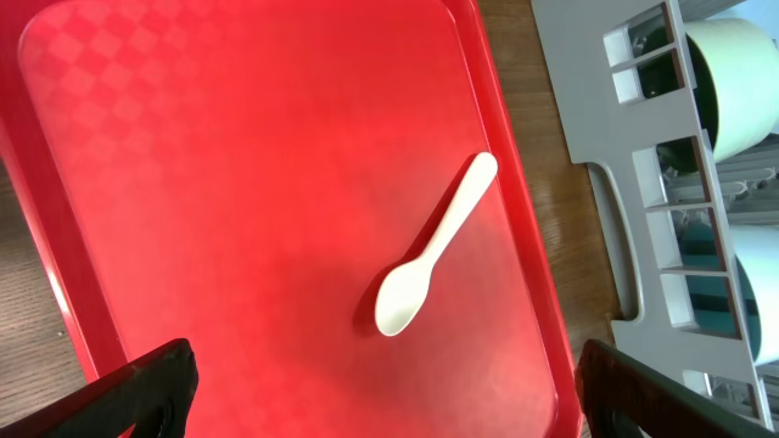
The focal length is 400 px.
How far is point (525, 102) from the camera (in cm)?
33.9
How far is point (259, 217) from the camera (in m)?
0.236
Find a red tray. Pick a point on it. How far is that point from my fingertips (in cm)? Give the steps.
Where the fingertips would meet: at (385, 359), depth: about 9.5 cm
Red tray: at (241, 138), depth: about 23.4 cm
Ahead = object depth - fingertip depth = 23.4 - 9.5 = 13.9 cm
Right of the fingertips: about -8.7 cm
Down from the fingertips: about -8.3 cm
Distance = sqrt(ahead^2 + right^2 + down^2) = sqrt(13.9^2 + (-8.7)^2 + (-8.3)^2) = 18.4 cm
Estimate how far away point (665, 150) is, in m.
0.296
